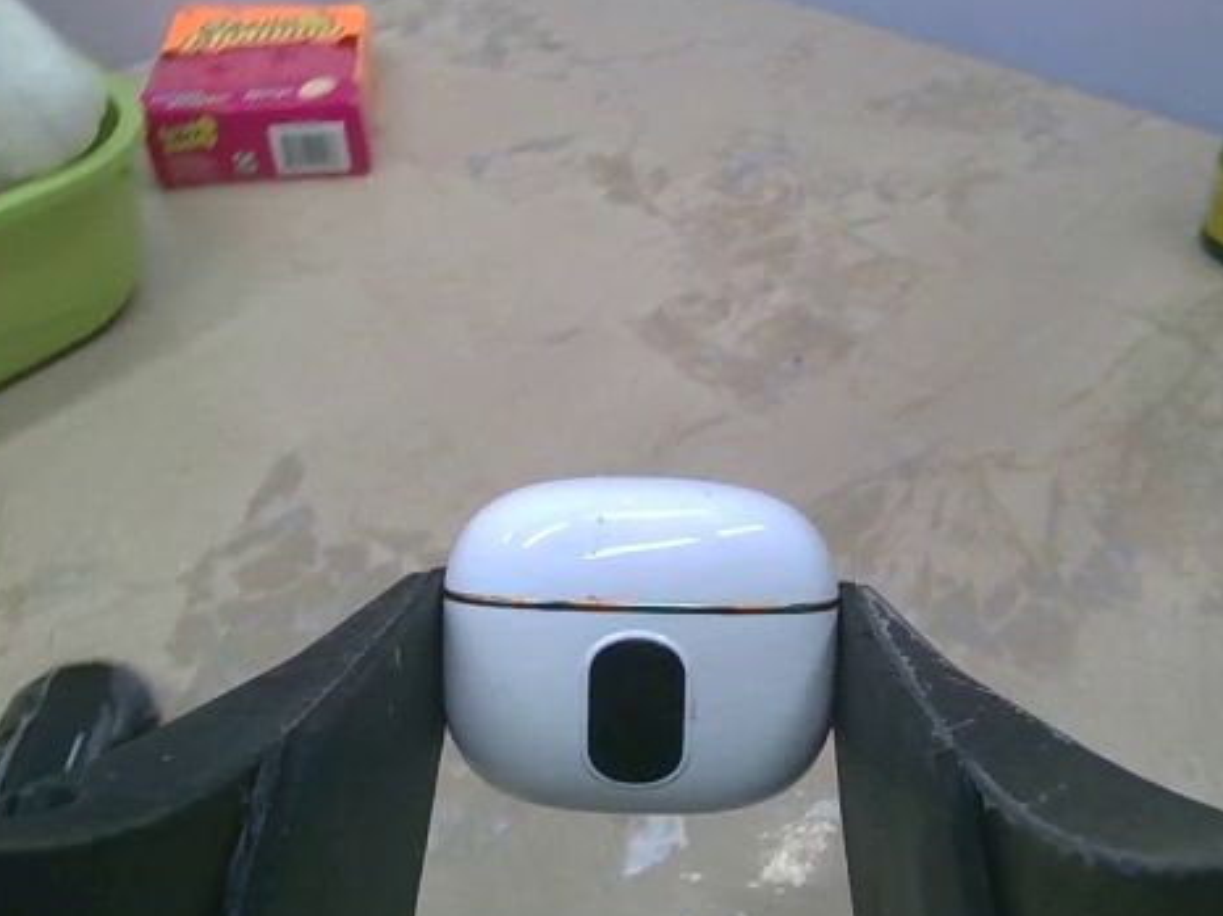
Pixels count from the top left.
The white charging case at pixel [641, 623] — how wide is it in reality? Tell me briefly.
The width of the white charging case at pixel [641, 623] is 50 mm.

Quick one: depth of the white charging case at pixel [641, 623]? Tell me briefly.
Measured from the camera, the white charging case at pixel [641, 623] is 127 mm away.

